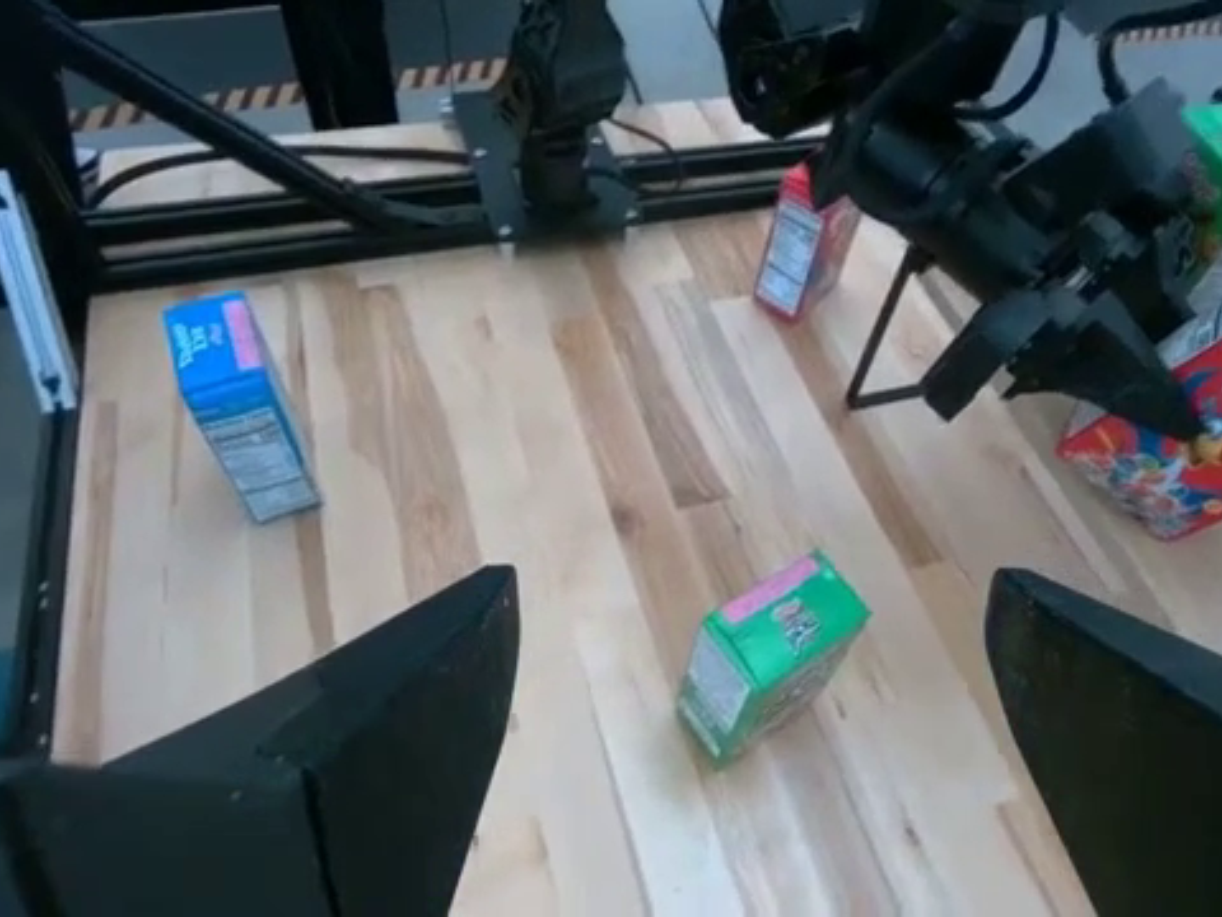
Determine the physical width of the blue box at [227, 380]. 4.5 cm
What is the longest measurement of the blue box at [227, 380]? 13.3 cm
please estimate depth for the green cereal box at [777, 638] 37.5 cm
